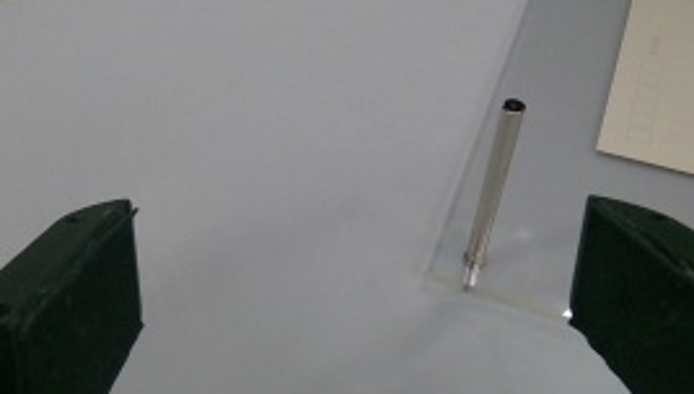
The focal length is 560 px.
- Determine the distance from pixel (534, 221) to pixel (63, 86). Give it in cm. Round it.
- approx. 24 cm
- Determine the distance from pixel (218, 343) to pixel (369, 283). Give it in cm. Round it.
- approx. 5 cm
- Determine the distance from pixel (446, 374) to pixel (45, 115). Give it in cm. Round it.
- approx. 22 cm
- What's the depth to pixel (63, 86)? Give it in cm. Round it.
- approx. 28 cm
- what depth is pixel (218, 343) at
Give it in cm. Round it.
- approx. 18 cm
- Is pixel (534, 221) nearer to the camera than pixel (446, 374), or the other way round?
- pixel (446, 374)
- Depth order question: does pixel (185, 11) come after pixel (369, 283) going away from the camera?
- yes
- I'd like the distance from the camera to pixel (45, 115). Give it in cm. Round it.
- approx. 27 cm
